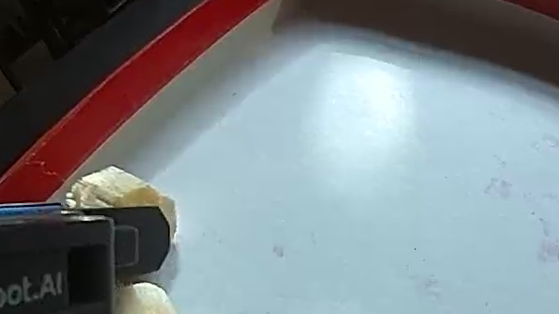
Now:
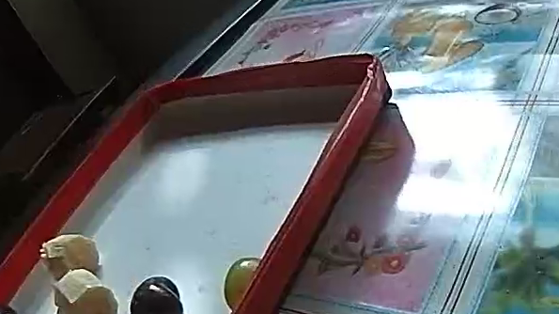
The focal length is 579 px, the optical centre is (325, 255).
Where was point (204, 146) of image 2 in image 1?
[396, 64]
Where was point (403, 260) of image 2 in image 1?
out of view
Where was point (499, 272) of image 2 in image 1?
out of view
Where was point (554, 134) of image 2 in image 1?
out of view
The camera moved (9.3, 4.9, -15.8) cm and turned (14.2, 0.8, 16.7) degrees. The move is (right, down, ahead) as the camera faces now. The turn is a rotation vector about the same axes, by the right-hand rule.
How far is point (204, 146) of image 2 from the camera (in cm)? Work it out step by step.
Match in image 1: (396, 64)
Lens distortion: too large to triangulate
Estimated depth ≈ 38.2 cm
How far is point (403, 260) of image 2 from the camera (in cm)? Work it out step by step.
Match in image 1: out of view, so can't triangulate
Estimated depth ≈ 24.8 cm
